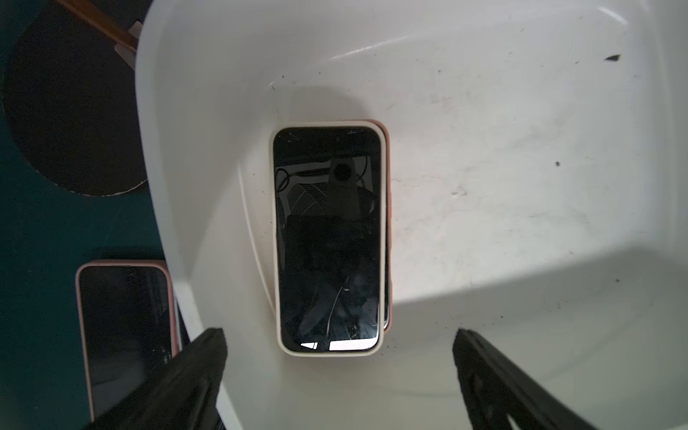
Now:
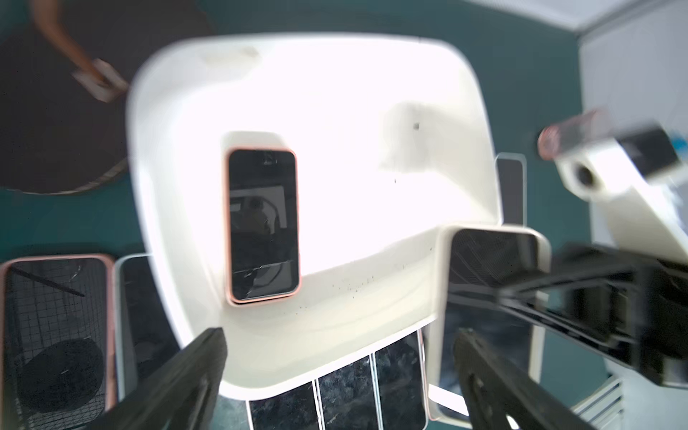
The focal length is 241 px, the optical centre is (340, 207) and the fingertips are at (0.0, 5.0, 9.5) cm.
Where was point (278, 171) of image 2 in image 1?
[369, 142]
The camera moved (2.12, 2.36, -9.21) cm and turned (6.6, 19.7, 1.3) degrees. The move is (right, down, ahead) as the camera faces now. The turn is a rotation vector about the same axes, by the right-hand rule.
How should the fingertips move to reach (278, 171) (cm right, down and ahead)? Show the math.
In image 1: (369, 142)
Lens distortion: small
Corrected for the turn = (369, 142) rotated by (-6.6, -19.7, -1.3) degrees = (284, 171)
Parallax in x = 284 - 278 = 6 px, too small to triangulate
Estimated depth ≈ 25.3 cm
Right of the camera ≈ -6.4 cm
Down from the camera ≈ -3.6 cm
From the fingertips = (right, down, depth) - fingertips = (-6.4, -3.6, 25.3) - (0.0, 5.0, 9.5) = (-6.4, -8.6, 15.8) cm
Between the fingers? no
